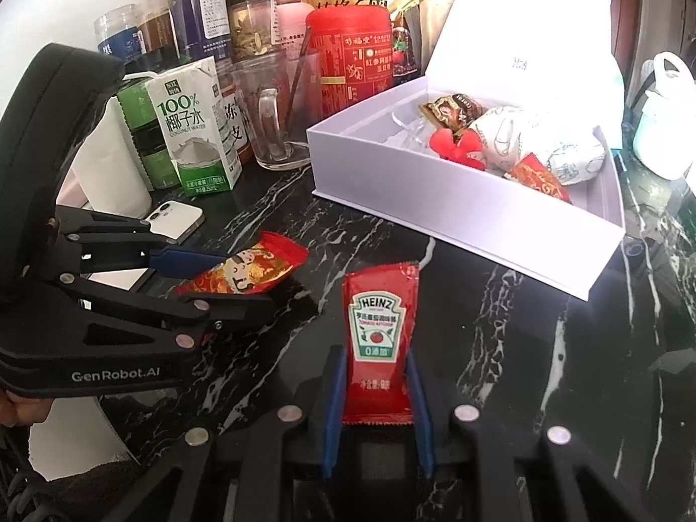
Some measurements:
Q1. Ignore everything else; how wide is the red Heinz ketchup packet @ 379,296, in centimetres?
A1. 2.5 centimetres.

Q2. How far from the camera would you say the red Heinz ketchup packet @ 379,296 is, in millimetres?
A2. 137 millimetres.

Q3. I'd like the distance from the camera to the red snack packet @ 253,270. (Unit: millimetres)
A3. 162 millimetres.

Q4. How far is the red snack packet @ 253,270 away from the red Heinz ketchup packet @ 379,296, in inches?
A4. 2.9 inches.

